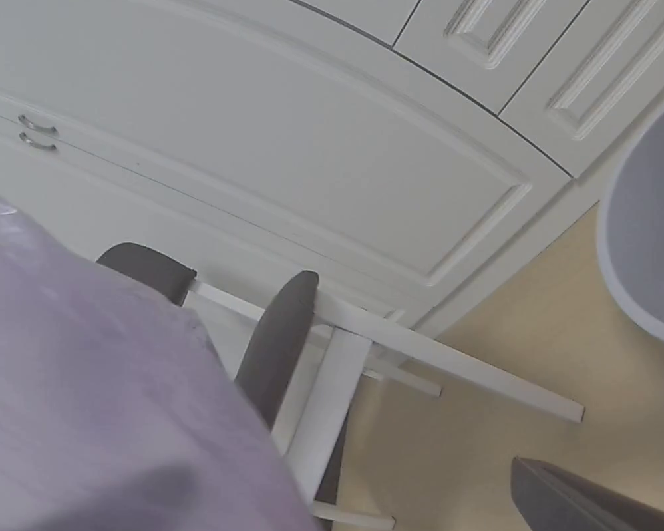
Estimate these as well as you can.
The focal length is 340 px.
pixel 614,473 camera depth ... 0.302 m
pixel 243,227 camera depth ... 0.696 m
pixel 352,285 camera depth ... 0.763 m
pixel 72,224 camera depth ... 0.767 m
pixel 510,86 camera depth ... 0.432 m
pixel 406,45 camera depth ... 0.425 m
